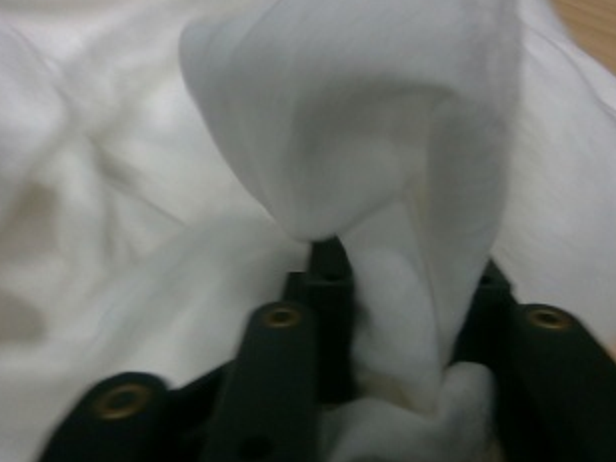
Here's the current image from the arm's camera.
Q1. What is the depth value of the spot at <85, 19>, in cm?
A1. 18.1 centimeters

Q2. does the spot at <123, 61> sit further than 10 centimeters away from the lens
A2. yes

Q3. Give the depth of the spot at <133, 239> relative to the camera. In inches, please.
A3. 5.6 inches

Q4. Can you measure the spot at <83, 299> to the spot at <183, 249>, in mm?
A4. 30 millimeters

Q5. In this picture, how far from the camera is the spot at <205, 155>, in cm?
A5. 16.5 centimeters

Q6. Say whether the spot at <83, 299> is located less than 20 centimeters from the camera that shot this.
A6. yes

